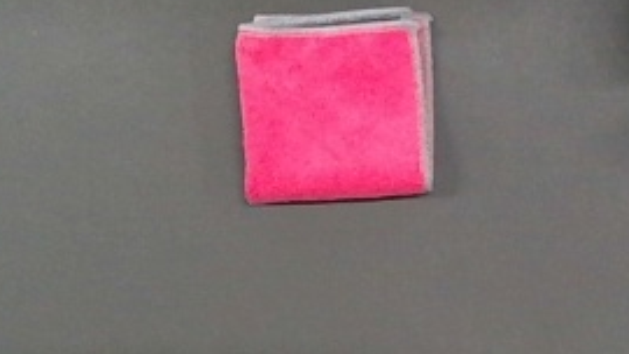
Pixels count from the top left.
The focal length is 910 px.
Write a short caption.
A folded pink cloth on a grey surface.
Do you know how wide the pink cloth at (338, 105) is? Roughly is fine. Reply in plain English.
My estimate is 12 cm.
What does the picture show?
A bright pink cloth with grey edging lies neatly folded on a plain dark grey surface.
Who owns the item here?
Can't tell from the photo.
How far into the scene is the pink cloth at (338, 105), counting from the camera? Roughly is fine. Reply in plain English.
The pink cloth at (338, 105) sits about 58 cm away.
